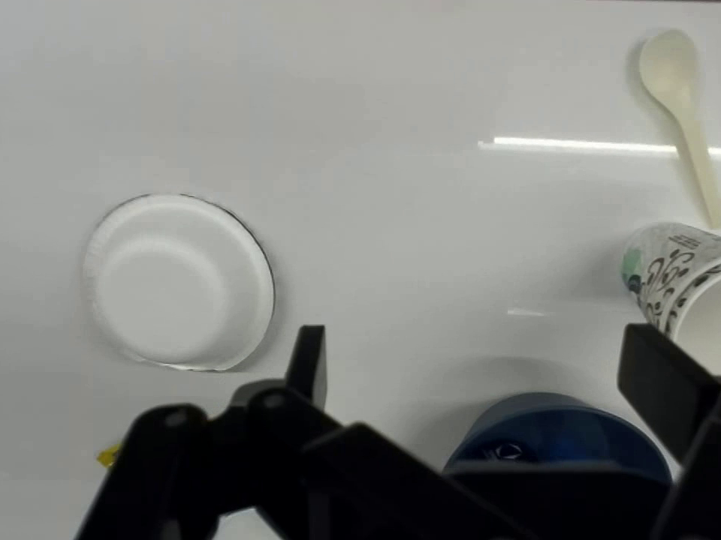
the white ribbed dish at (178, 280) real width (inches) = 6.2
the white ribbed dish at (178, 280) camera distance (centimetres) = 43.6
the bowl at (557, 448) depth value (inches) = 18.1
